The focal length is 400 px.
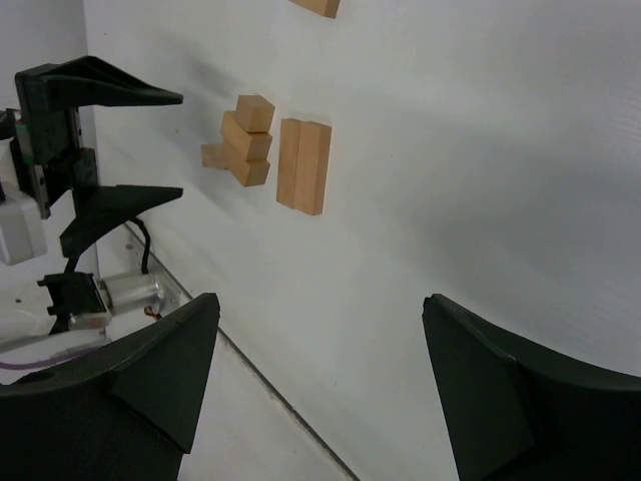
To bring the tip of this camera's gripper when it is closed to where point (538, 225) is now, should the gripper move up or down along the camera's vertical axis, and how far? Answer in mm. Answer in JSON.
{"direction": "up", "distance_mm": 32}

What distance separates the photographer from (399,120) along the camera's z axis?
10.66 inches

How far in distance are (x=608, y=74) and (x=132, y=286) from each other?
0.649 m

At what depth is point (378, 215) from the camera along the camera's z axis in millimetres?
303

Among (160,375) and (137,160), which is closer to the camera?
(160,375)

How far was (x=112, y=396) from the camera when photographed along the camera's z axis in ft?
0.246

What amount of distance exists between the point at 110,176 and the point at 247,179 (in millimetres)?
497

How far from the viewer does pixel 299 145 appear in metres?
0.329

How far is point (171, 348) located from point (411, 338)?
233 millimetres

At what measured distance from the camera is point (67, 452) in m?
0.062

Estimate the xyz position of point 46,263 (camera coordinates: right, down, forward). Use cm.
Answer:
(-64.0, 4.0, 88.7)

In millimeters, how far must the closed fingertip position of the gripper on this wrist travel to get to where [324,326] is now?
238

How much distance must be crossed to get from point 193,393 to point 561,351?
20.8cm

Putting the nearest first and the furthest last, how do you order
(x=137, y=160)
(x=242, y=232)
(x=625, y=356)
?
(x=625, y=356)
(x=242, y=232)
(x=137, y=160)

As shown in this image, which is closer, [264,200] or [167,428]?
[167,428]

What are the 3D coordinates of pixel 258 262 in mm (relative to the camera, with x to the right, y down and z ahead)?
(-76, 19, 437)

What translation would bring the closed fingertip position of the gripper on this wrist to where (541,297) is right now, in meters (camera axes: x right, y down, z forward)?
(0.128, 0.009, 0.080)

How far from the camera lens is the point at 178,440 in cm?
10.7

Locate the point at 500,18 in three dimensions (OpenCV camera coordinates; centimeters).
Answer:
(9.4, -12.3, 21.2)

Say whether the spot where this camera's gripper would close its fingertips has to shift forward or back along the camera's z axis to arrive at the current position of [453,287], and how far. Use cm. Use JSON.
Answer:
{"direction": "forward", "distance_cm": 12.0}

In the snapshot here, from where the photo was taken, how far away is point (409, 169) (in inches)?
10.79

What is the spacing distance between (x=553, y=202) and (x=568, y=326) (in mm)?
71

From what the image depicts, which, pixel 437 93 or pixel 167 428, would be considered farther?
pixel 437 93

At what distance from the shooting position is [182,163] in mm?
516

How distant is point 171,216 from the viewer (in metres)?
0.578

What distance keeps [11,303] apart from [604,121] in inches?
25.40

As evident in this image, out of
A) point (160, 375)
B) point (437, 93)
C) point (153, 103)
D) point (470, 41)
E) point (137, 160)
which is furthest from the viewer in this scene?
point (137, 160)
